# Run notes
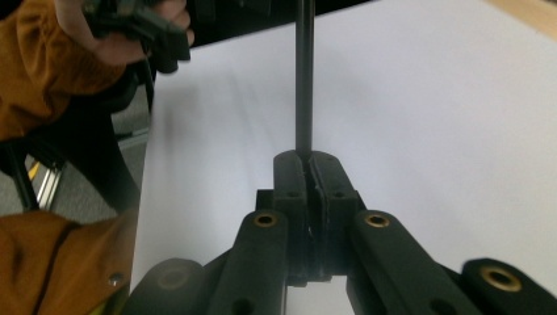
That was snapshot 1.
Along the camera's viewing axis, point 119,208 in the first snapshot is 514mm out.
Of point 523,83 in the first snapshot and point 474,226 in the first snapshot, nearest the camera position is point 474,226 in the first snapshot.
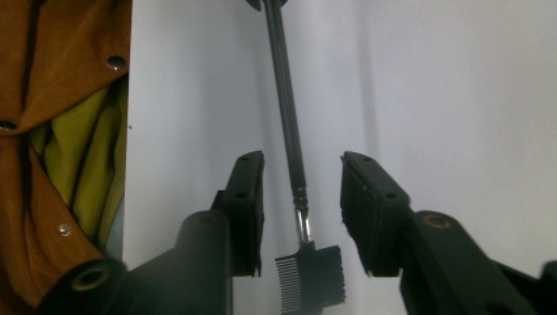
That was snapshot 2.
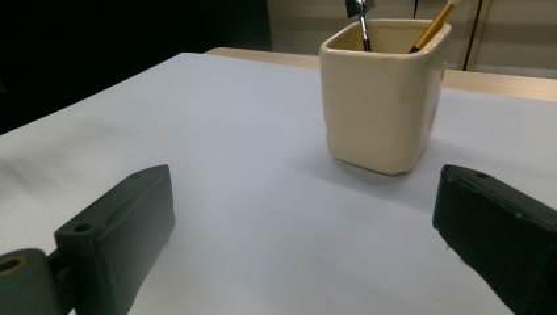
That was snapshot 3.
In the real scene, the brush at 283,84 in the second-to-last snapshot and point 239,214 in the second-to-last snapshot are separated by 58mm, point to point.
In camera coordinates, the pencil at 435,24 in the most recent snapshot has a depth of 215mm.
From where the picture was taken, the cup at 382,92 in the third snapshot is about 200mm away.
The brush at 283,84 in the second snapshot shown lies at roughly 112mm from the camera.
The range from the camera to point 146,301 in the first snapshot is 51mm.
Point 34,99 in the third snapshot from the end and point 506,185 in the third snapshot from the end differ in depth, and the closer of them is point 506,185 in the third snapshot from the end.
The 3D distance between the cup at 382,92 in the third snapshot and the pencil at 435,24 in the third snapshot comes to 74mm.
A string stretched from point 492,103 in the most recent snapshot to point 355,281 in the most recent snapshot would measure 263mm.
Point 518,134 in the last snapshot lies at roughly 265mm from the camera.
